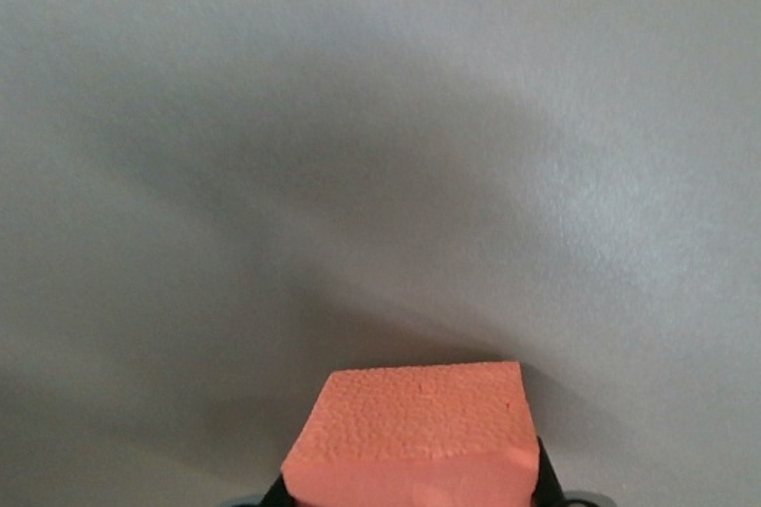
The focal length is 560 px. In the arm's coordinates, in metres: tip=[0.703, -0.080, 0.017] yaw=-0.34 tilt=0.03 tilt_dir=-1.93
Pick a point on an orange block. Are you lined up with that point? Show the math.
Orange block: pixel (412, 453)
Spot straight below the gripper: (425, 477)
Gap right in the image ≈ 0.000 m
Gap up in the image ≈ 0.024 m
Image right, in the arm's axes = (cos(yaw), sin(yaw)) = (cos(-0.34), sin(-0.34)) = (0.943, -0.333)
Image up, in the arm's axes = (-sin(yaw), cos(yaw)) = (0.333, 0.943)
Move = gap right × image right + gap up × image up = 0.000 × (0.943, -0.333) + 0.024 × (0.333, 0.943) = (0.008, 0.023) m
Goal = tip + move = (0.703, -0.080) + (0.008, 0.023) = (0.711, -0.057) m
Distance to move = √(0.008² + 0.023²) = 0.024 m
Lined up (within 0.02 m)? 0.024 ≥ 0.02, so no
